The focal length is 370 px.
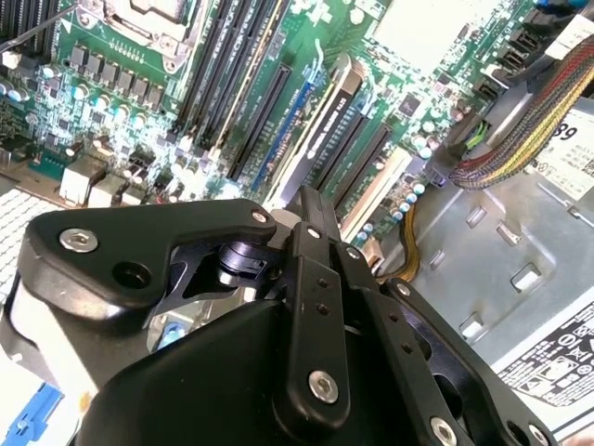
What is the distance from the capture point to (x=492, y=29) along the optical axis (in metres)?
0.227

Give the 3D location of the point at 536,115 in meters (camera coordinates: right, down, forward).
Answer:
(0.120, -0.053, 0.181)

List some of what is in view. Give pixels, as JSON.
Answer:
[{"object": "bundled cables", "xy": [523, 123]}]

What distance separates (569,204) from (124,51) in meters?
0.271

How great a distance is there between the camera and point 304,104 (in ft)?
0.824

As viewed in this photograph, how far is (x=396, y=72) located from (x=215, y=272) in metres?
0.195

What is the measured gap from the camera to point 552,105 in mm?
177

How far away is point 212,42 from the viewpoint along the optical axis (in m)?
0.230

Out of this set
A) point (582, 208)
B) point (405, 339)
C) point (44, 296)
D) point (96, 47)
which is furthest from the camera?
point (96, 47)

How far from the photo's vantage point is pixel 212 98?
25.1 cm

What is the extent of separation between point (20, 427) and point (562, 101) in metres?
0.418

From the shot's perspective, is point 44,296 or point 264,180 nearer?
point 44,296

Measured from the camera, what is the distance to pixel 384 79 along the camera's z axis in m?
0.244

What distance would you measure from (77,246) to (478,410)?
0.095 metres

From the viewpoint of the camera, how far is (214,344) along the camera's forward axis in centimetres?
6.9

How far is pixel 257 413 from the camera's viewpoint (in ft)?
0.198

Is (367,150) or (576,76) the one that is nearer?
(576,76)

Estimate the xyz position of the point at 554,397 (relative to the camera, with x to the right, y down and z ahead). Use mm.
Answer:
(130, 88, 183)
